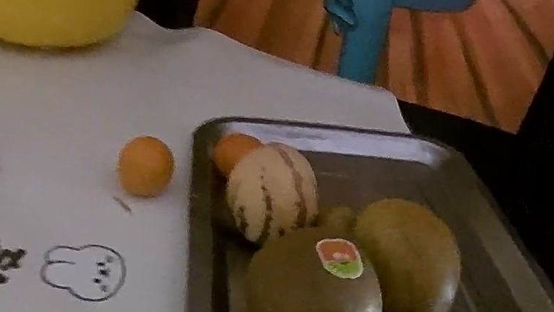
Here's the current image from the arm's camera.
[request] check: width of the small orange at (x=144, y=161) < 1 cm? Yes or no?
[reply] No
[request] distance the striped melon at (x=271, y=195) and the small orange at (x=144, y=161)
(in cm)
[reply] Approx. 7.7 cm
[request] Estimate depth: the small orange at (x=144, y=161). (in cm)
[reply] Approx. 29.7 cm
